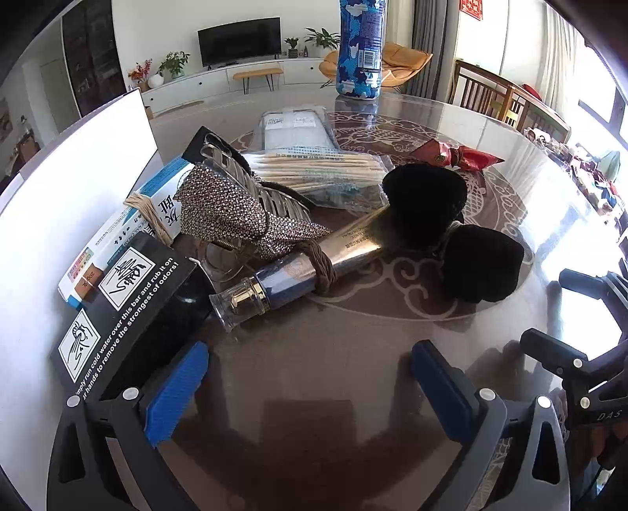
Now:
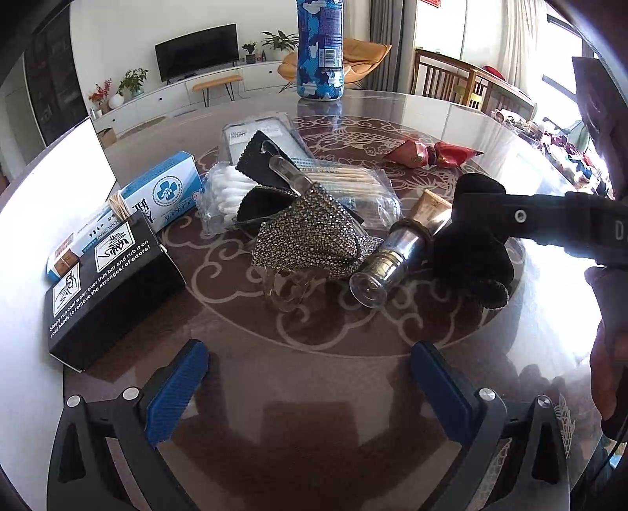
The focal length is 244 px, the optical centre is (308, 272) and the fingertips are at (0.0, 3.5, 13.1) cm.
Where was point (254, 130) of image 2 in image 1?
[290, 119]
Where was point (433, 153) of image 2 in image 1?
[456, 155]
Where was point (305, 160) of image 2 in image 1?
[331, 149]
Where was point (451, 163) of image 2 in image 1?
[472, 167]
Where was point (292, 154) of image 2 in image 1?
[321, 143]
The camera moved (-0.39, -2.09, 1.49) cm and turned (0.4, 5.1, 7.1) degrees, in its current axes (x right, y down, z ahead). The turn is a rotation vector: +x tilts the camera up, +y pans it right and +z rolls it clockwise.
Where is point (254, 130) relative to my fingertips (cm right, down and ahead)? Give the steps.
In image 1: (290, 119)
Lens distortion: too large to triangulate
Depth ≈ 24.8 cm
Right of the camera ≈ -6.4 cm
Down from the camera ≈ -16.8 cm
Offset = (right, down, depth) − fingertips = (-6.4, -16.8, 24.8) − (0.0, 3.5, 13.1) = (-6.4, -20.3, 11.7) cm
If I closed now, would that point be between the fingertips? no
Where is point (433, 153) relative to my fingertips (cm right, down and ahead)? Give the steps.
In image 1: (456, 155)
Lens distortion: too large to triangulate
Depth ≈ 20.2 cm
Right of the camera ≈ 12.7 cm
Down from the camera ≈ -12.1 cm
Offset = (right, down, depth) − fingertips = (12.7, -12.1, 20.2) − (0.0, 3.5, 13.1) = (12.7, -15.6, 7.1) cm
If I closed now, would that point be between the fingertips? no
